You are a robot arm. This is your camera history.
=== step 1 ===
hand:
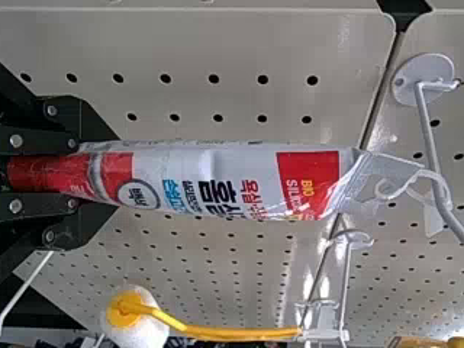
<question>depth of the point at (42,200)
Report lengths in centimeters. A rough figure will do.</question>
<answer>About 11 cm</answer>
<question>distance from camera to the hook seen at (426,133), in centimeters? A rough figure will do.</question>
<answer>About 14 cm</answer>
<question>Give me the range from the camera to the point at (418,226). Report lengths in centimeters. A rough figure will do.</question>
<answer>About 28 cm</answer>
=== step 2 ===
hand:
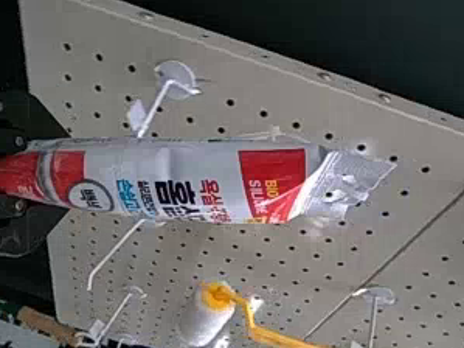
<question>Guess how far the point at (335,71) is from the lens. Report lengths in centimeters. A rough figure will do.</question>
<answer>About 29 cm</answer>
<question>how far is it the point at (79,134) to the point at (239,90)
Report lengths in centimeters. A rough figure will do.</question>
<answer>About 17 cm</answer>
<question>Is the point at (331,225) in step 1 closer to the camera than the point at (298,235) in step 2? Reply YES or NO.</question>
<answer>YES</answer>
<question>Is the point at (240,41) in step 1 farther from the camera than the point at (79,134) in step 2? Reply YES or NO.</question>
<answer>NO</answer>
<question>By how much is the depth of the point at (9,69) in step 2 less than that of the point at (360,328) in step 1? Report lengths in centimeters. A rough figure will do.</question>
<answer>18 cm</answer>
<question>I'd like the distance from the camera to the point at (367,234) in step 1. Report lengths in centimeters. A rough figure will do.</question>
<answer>About 29 cm</answer>
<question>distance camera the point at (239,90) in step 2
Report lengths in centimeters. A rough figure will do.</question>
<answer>About 27 cm</answer>
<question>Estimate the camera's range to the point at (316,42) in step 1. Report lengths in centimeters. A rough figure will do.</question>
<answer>About 16 cm</answer>
